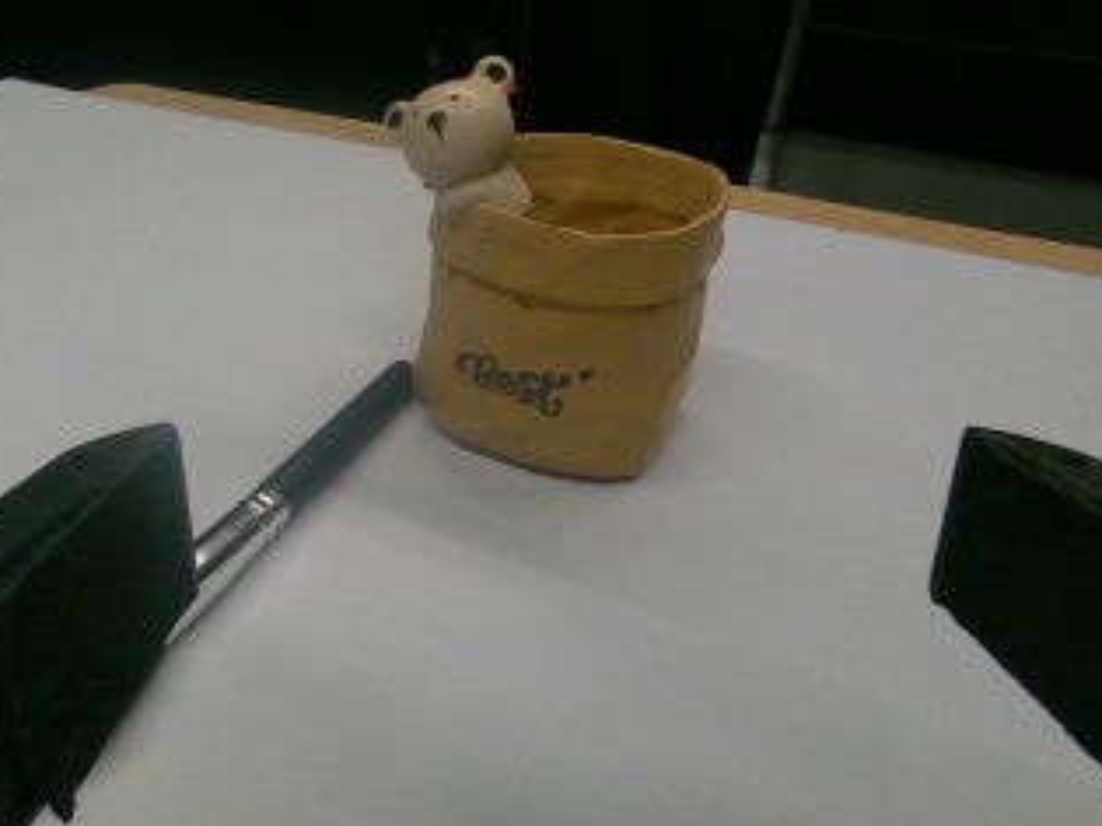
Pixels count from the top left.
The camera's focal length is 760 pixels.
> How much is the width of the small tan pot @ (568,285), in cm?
It measures about 7.2 centimetres.
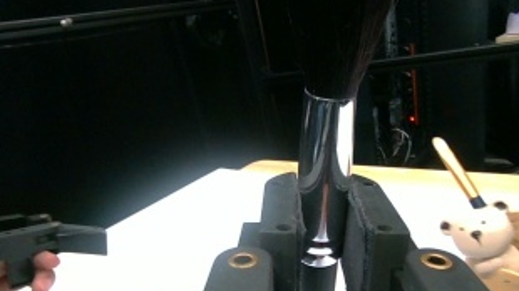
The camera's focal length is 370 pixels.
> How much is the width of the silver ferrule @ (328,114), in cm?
It measures about 1.3 centimetres.
